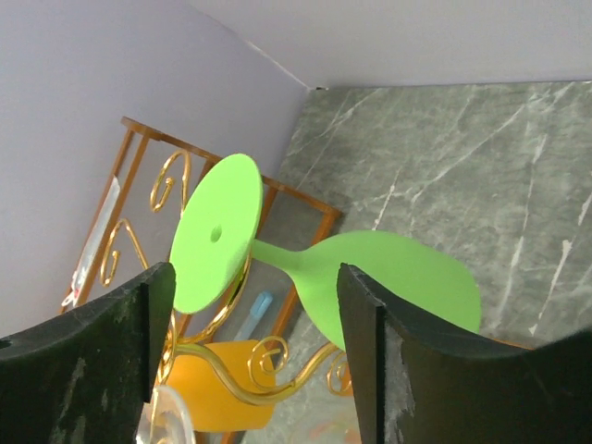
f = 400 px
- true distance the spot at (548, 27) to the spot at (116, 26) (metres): 0.551
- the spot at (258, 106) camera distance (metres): 0.738
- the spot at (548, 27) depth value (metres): 0.365
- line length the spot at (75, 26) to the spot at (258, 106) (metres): 0.316
